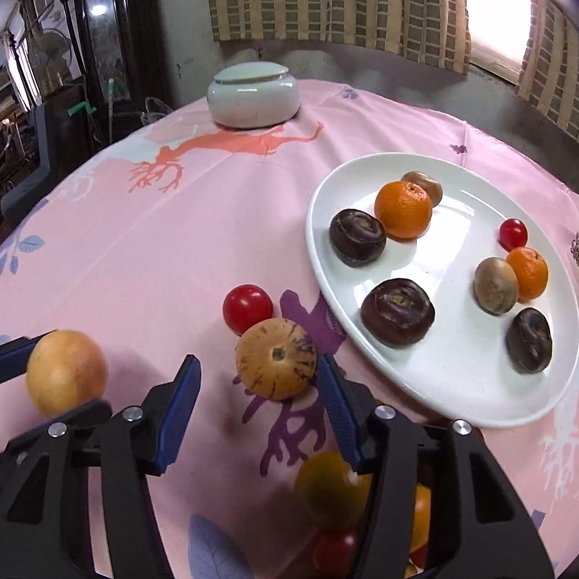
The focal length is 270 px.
How much jaw opening does the striped melon at (x=276, y=365) require? Round it. Tell me briefly. About 4 centimetres.
Could you estimate how far the white plate at (x=433, y=397) is from the camera? Round it. Tell me briefly. About 10 centimetres.
What's the camera's distance to the striped melon at (x=276, y=365)? Round it. Tell me briefly. Somewhere near 12 centimetres.
